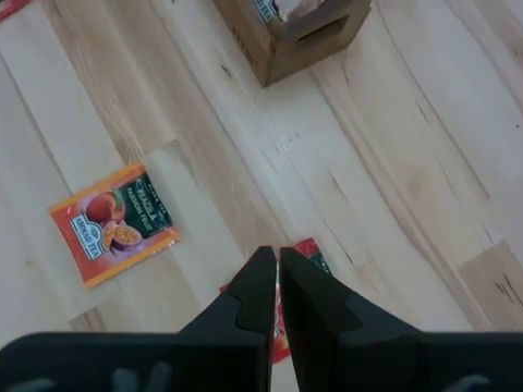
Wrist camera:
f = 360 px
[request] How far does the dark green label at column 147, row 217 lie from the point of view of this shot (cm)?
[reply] ~25.5 cm
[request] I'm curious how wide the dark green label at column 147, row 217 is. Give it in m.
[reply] ~0.028 m
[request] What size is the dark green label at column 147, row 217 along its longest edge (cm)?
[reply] ~4.2 cm
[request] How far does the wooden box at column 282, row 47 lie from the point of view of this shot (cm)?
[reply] ~22.2 cm
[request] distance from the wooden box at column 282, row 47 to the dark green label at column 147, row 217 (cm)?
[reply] ~14.7 cm
